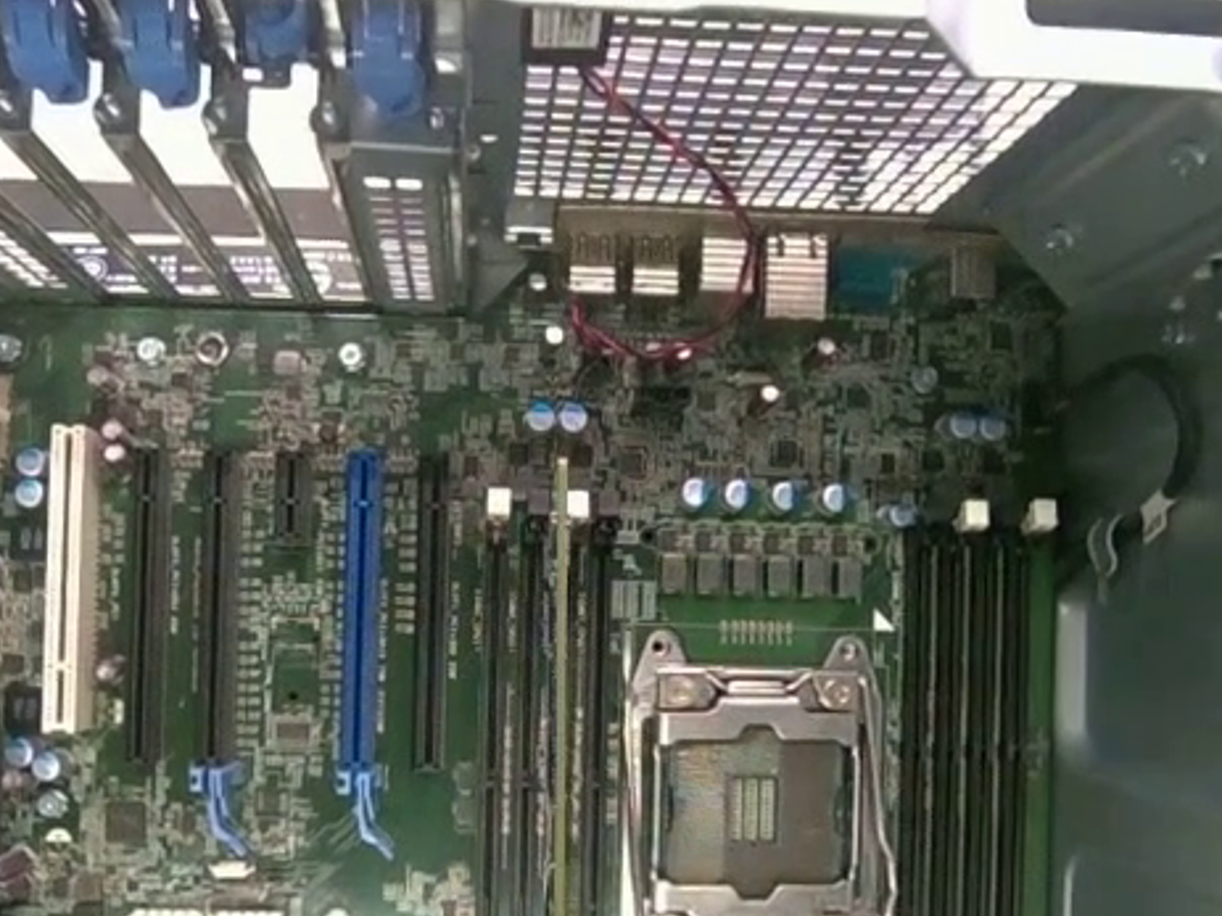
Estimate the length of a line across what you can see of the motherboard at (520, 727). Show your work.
True size ~ 30.6 cm
Edge pixels: (5, 752), (1046, 702)
Size in the image = sqrt((1046 - 5)**2 + (752 - 702)**2) = 1042 px
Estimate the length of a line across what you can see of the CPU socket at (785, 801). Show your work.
True size ~ 7.7 cm
Edge pixels: (623, 806), (879, 799)
Size in the image = sqrt((879 - 623)**2 + (806 - 799)**2) = 256 px
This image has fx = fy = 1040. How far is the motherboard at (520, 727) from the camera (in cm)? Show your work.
Distance from the camera = focal length * true size / size in the image = 1040 * 30.6 / 1042 = 30.5 cm
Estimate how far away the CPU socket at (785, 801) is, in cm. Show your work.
Distance from the camera = focal length * true size / size in the image = 1040 * 7.7 / 256 = 31.3 cm
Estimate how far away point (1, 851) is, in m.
0.299
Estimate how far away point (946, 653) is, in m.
0.307
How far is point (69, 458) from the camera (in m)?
0.290
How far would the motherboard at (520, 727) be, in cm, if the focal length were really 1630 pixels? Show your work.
Distance from the camera = focal length * true size / size in the image = 1630 * 30.6 / 1042 = 47.9 cm
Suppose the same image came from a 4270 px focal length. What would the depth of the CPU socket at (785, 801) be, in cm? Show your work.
Distance from the camera = focal length * true size / size in the image = 4270 * 7.7 / 256 = 128.4 cm
